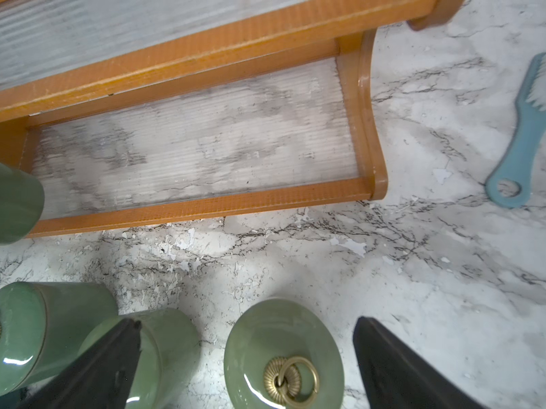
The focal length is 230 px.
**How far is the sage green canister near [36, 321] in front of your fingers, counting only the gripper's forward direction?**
approx. 5.5 cm

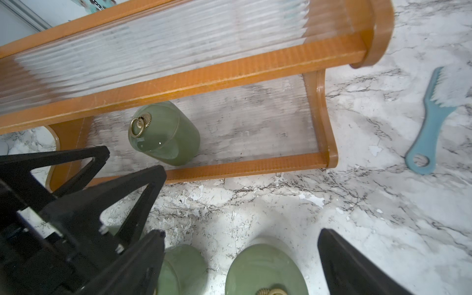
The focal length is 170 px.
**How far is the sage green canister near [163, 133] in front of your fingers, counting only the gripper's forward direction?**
approx. 12.5 cm

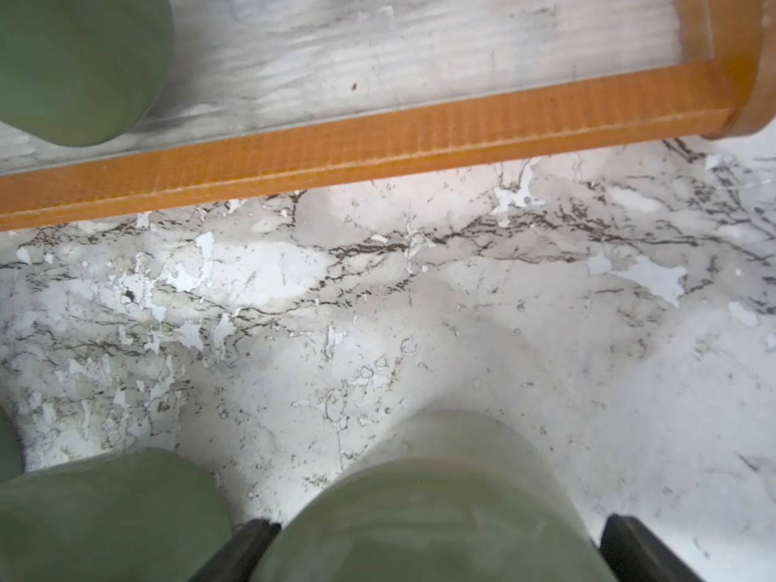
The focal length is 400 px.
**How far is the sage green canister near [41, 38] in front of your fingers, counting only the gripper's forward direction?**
approx. 7.1 cm

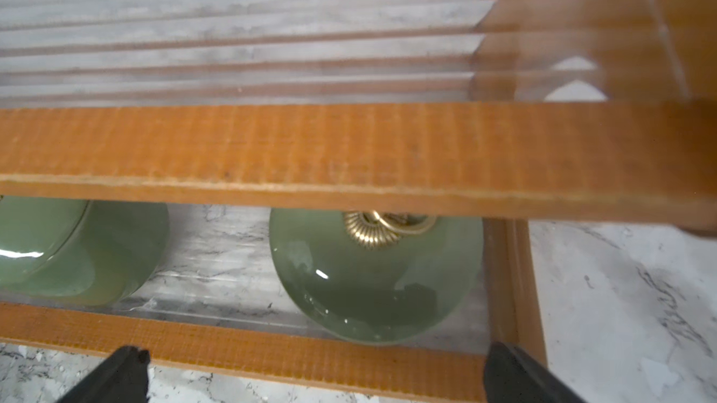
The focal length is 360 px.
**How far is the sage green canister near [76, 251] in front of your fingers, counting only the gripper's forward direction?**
approx. 6.2 cm

